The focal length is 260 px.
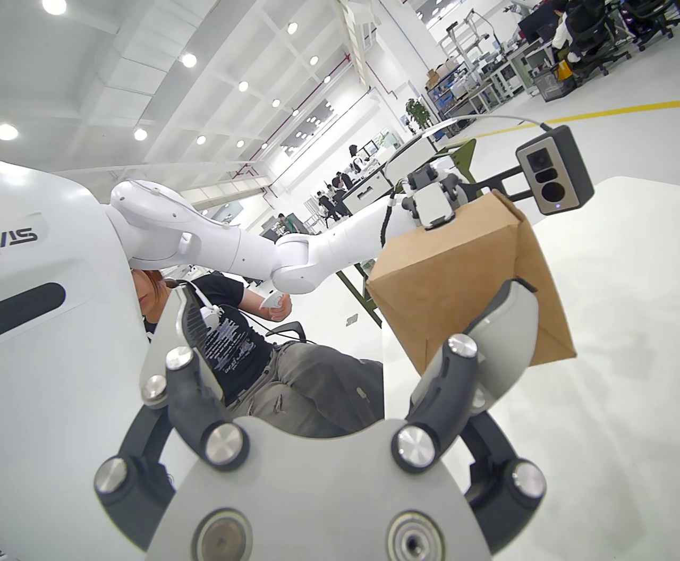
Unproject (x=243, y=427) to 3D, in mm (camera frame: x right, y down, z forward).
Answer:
(-20, 38, 62)

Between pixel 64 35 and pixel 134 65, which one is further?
pixel 134 65

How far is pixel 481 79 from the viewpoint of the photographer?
4514 mm

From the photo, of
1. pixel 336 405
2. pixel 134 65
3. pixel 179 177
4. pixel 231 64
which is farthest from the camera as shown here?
pixel 179 177

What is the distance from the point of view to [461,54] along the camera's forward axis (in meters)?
4.631

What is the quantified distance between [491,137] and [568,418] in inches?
193.77

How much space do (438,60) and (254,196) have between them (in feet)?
15.771

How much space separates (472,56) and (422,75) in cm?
98.7

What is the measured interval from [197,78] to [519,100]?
545.3 cm

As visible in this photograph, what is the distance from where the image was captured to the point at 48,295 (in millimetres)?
210

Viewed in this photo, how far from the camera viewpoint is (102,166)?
386.5 centimetres

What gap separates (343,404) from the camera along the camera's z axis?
25.61 inches

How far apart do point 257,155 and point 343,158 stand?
206.5 cm

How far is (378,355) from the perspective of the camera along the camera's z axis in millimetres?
1632

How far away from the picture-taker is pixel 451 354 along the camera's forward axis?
75 millimetres

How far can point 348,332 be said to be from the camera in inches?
85.43

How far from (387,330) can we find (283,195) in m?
5.615

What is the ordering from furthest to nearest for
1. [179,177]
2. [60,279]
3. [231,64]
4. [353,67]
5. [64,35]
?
[353,67], [179,177], [231,64], [64,35], [60,279]

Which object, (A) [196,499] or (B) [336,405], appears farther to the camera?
(B) [336,405]

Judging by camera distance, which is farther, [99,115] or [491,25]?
[491,25]

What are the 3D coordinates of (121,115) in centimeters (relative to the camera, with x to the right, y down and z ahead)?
(-287.4, -224.1, 342.6)

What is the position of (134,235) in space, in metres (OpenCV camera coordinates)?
(-0.283, -0.056, 0.370)

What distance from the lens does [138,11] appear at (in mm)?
2632
